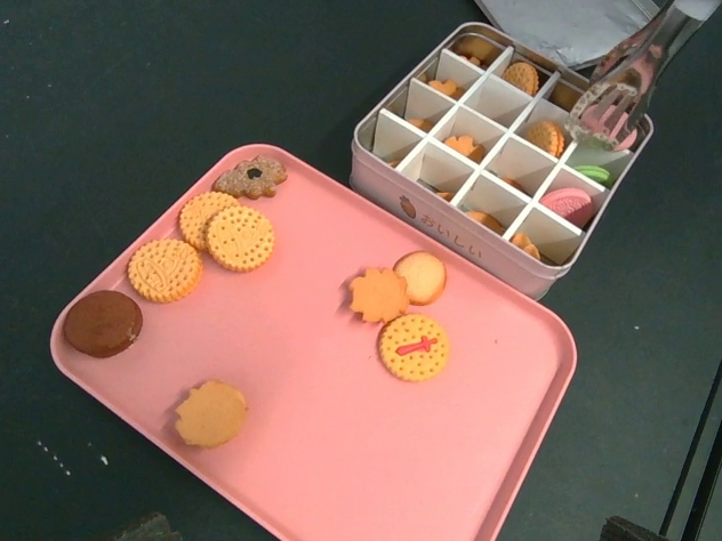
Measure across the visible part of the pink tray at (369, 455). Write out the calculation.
Actual size: about 30.5 cm
Edges: (127, 249), (518, 487)
Size in the image = sqrt((518 - 127)^2 + (487 - 249)^2) = 458 px
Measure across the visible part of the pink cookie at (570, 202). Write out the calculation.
Actual size: about 3.6 cm
Edges: (551, 191), (592, 215)
Size in the image = sqrt((592 - 551)^2 + (215 - 191)^2) = 48 px
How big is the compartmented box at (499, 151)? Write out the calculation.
Actual size: about 18.4 cm
Edges: (395, 88), (601, 214)
Size in the image = sqrt((601 - 395)^2 + (214 - 88)^2) = 241 px
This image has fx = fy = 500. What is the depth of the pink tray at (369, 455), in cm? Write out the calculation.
Distance from the camera = focal length * actual size / size in the image = 500 * 30.5 / 458 = 33.3 cm
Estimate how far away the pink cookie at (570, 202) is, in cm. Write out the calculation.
Distance from the camera = focal length * actual size / size in the image = 500 * 3.6 / 48 = 37.5 cm
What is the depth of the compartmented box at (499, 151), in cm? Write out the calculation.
Distance from the camera = focal length * actual size / size in the image = 500 * 18.4 / 241 = 38.2 cm
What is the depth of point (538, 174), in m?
0.377
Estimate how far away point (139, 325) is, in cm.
32.4
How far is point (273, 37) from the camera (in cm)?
47.0
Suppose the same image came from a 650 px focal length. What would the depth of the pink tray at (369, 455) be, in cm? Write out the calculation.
Distance from the camera = focal length * actual size / size in the image = 650 * 30.5 / 458 = 43.3 cm
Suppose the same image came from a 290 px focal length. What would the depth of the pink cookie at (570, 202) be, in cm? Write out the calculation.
Distance from the camera = focal length * actual size / size in the image = 290 * 3.6 / 48 = 21.8 cm
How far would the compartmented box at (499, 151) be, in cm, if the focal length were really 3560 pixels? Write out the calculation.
Distance from the camera = focal length * actual size / size in the image = 3560 * 18.4 / 241 = 271.8 cm
